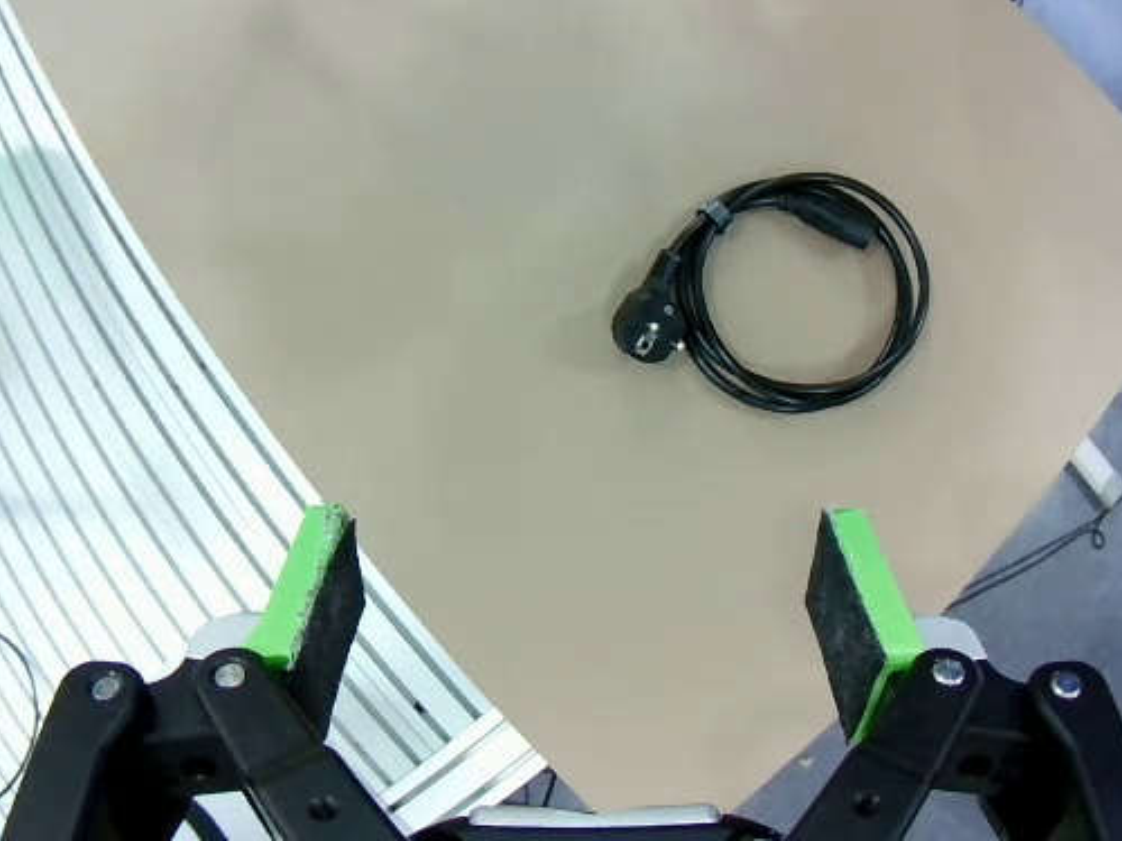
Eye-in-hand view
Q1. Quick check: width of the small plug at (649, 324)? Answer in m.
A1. I'd say 0.033 meters.

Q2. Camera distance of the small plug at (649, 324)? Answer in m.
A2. I'd say 0.434 meters.

